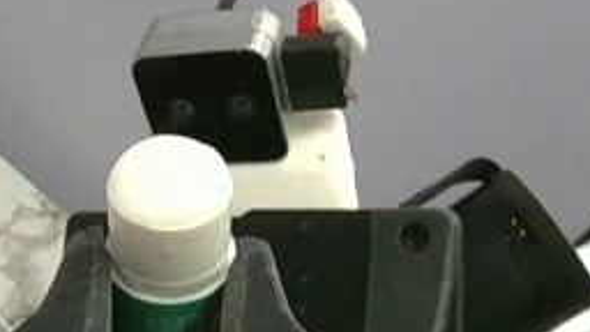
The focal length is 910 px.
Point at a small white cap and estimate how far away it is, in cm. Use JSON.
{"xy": [171, 190], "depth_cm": 12.4}
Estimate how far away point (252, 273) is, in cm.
12.5
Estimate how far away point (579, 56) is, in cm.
71.3
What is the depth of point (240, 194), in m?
0.270
